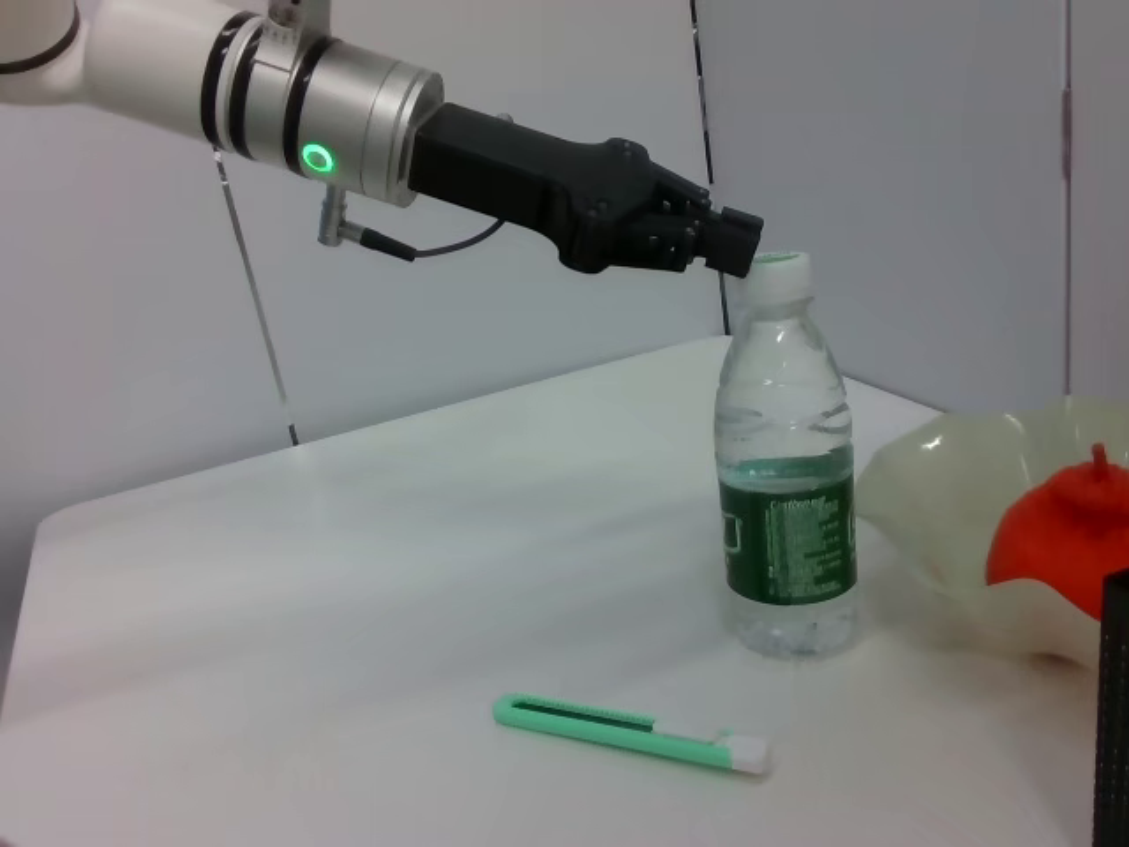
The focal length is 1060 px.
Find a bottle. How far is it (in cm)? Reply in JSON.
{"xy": [782, 424], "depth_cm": 46.9}
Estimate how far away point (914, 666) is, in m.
0.470
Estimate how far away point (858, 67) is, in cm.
72.1
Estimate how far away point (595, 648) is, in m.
0.521
